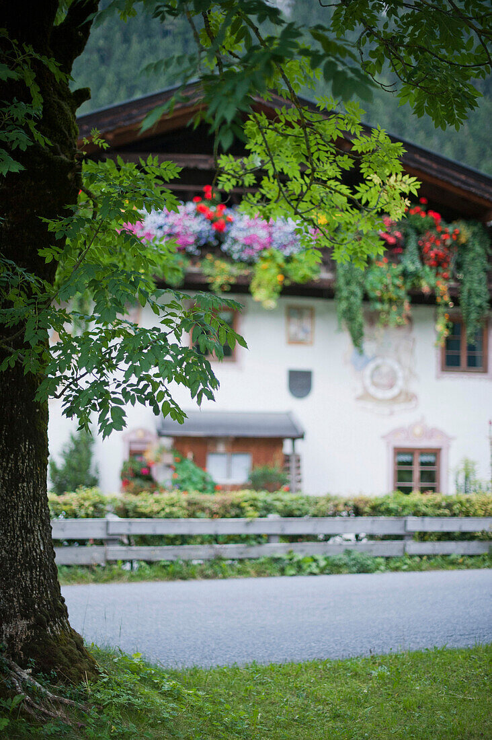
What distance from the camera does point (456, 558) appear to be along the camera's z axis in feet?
34.0

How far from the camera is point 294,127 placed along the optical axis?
16.9ft

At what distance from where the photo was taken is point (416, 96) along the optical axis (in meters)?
4.18

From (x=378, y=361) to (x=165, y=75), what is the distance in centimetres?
1206

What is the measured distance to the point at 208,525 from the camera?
9.59 metres

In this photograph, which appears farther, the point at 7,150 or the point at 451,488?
the point at 451,488

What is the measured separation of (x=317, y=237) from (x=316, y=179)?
0.50m

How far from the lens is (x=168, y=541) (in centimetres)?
961

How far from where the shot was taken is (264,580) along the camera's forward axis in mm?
8969

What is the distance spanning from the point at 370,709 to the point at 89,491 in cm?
656

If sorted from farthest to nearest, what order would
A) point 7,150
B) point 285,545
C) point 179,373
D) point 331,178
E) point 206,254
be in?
point 206,254 → point 285,545 → point 331,178 → point 7,150 → point 179,373

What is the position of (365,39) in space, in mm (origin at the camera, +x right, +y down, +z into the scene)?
(765, -2105, 4094)

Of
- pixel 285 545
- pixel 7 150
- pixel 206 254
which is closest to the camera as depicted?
pixel 7 150

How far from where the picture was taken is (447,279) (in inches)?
545

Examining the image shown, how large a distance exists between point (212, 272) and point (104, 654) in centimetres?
893

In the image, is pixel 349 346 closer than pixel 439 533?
No

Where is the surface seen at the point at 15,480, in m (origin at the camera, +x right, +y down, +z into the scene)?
(-1.48, 0.71, 4.12)

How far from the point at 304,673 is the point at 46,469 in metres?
2.63

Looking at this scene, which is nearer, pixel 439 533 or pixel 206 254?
pixel 439 533

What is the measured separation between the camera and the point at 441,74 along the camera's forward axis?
3.90 metres

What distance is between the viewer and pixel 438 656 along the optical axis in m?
5.47

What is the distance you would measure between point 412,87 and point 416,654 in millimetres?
4498

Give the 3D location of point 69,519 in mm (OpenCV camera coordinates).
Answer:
(-2558, 2168, 9312)
